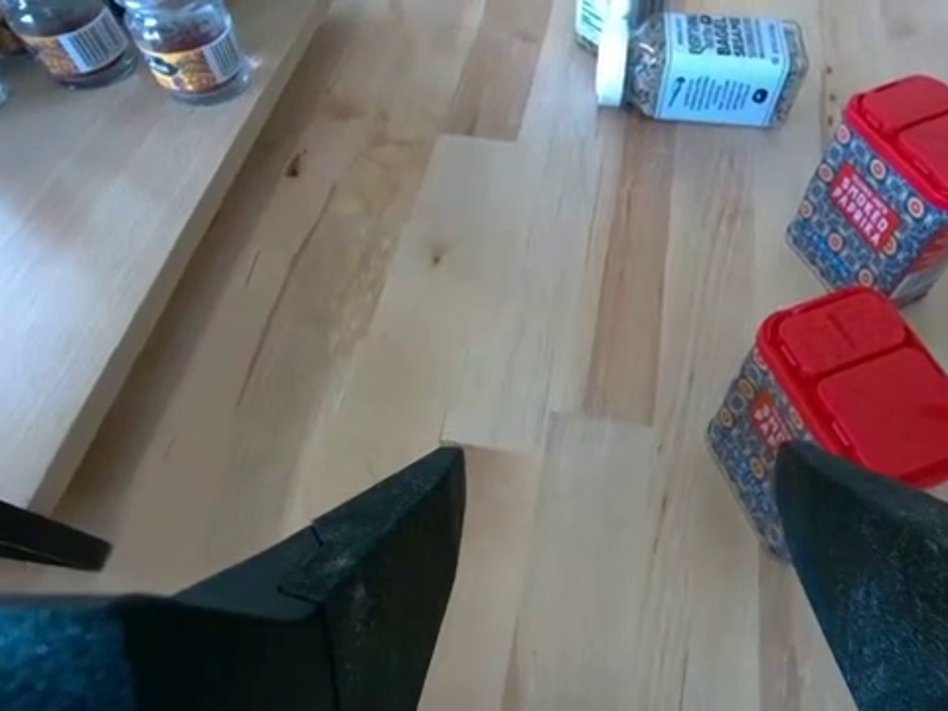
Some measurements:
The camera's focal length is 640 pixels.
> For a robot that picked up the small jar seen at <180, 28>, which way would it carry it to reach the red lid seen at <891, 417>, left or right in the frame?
right
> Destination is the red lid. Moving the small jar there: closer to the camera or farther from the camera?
closer
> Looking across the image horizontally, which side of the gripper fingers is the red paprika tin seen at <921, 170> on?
right
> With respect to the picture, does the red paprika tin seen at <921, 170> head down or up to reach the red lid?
down
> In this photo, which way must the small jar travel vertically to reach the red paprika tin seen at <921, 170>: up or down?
down
